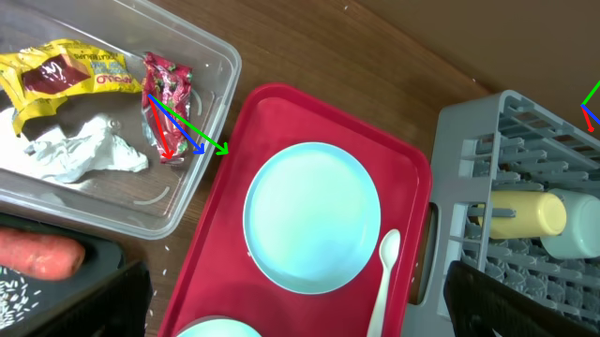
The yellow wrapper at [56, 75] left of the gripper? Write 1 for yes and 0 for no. 1
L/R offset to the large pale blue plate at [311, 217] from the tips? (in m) Best guess: 0.015 metres right.
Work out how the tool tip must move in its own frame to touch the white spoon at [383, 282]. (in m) Looks like 0.115 metres right, 0.250 metres down and 0.235 metres forward.
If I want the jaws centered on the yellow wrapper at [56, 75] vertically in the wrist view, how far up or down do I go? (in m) Around 0.030 metres up, I think.
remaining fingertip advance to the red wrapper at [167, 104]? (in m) 0.254 metres or so.
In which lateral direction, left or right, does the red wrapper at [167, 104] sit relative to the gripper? Pretty sure it's left.
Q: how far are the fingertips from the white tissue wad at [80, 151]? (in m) I'd put it at 0.298 metres.
